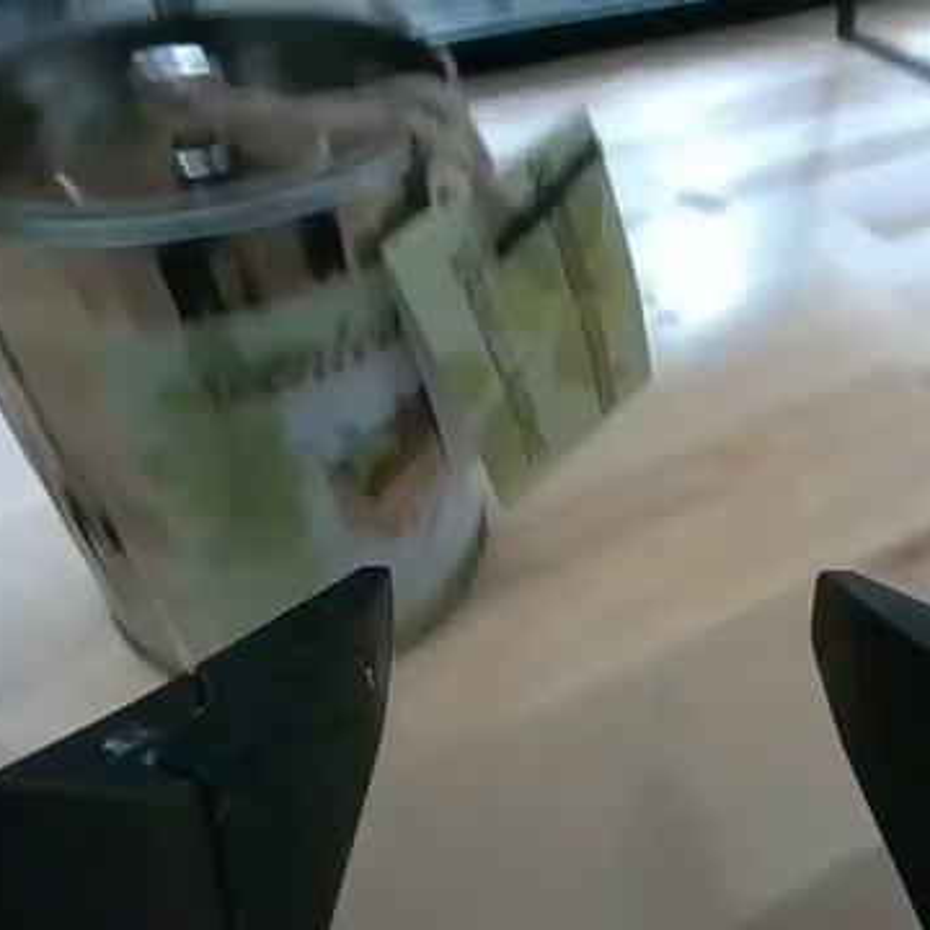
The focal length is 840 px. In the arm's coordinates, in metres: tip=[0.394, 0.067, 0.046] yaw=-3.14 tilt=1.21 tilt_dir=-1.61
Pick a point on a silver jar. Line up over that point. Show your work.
Silver jar: at (210, 337)
Where the gripper would land: (559, 808)
Gap right in the picture ≈ -0.051 m
Gap up in the picture ≈ 0.018 m
Picture right, in the arm's axes = (cos(yaw), sin(yaw)) = (cos(-3.14), sin(-3.14)) = (-1.000, -0.002)
Picture up, in the arm's axes = (-sin(yaw), cos(yaw)) = (0.002, -1.000)
Move = gap right * picture right + gap up * picture up = -0.051 * (-1.000, -0.002) + 0.018 * (0.002, -1.000) = (0.051, -0.018) m
Goal = tip + move = (0.394, 0.067) + (0.051, -0.018) = (0.445, 0.049) m
Length of the move = sqrt(0.051^2 + (-0.018)^2) = 0.054 m
Already lined up (within 0.02 m)? 0.054 >= 0.02, so no
